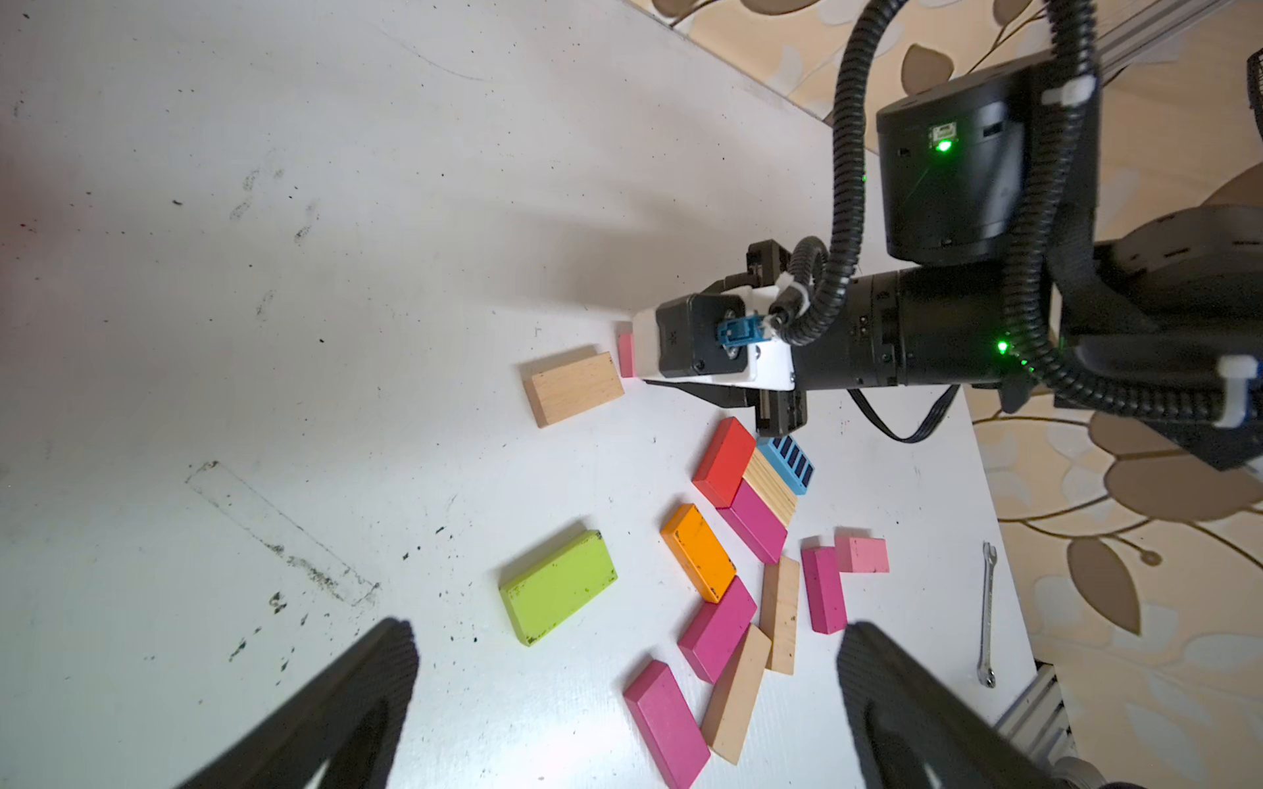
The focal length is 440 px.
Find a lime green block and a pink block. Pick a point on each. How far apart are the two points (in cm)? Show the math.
Lime green block: pixel (568, 579), depth ≈ 23.9 cm
Pink block: pixel (655, 699), depth ≈ 25.6 cm
Gap across the image ≈ 8.7 cm
Depth gap = 25.6 − 23.9 = 1.7 cm
Distance = √(gap across the image² + depth gap²) = √(8.7² + 1.7²) = 8.9 cm
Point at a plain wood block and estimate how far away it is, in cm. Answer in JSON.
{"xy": [730, 711], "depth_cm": 28.3}
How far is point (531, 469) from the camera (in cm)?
25.6
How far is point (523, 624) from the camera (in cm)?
22.1
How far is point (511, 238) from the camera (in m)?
0.283
